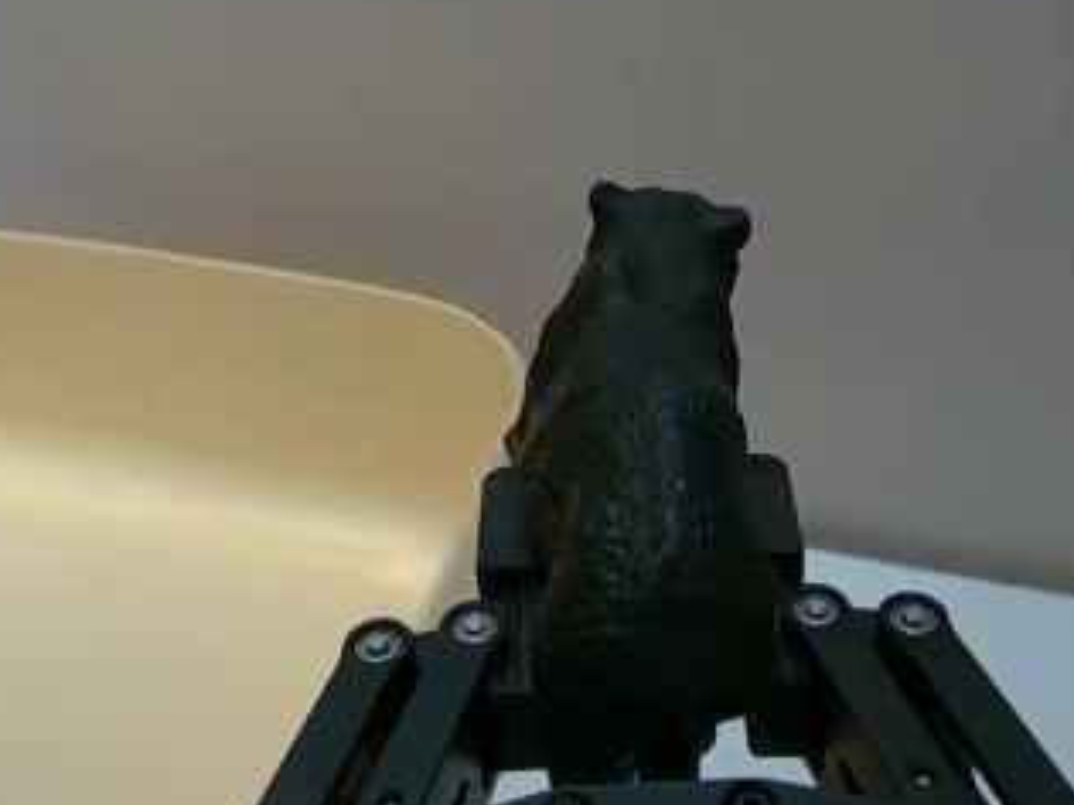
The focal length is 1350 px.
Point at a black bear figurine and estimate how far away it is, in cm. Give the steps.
Position in the image: (625, 441)
Edges: (522, 487), (740, 472)
Size in the image = sqrt((740 - 522)^2 + (487 - 472)^2) = 219 px
True size: about 2.5 cm
Distance = focal length * true size / size in the image = 1350 * 2.5 / 219 = 15.4 cm
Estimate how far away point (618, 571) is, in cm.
14.4
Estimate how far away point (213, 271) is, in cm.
39.5
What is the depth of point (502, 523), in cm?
15.6
